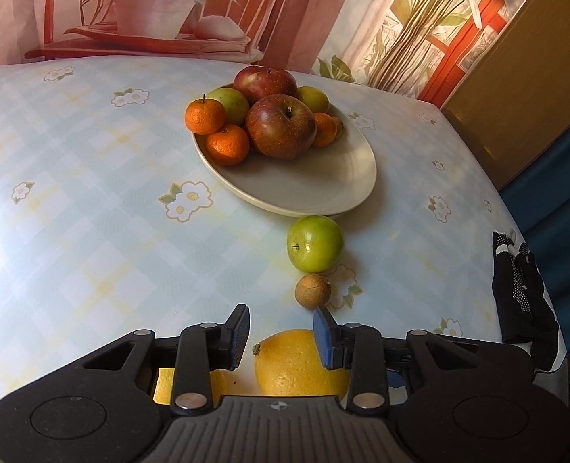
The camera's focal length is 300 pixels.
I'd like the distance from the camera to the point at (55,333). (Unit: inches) Depth: 6.2 in.
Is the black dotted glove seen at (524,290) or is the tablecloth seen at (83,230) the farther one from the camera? The farther one is the black dotted glove.
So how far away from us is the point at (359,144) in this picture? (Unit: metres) The depth is 0.339 m.
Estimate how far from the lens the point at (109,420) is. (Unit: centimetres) Around 4.6 cm.
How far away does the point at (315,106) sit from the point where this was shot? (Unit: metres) It's about 0.319 m away.
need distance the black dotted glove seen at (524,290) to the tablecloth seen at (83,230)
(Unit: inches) Close to 19.9 in.
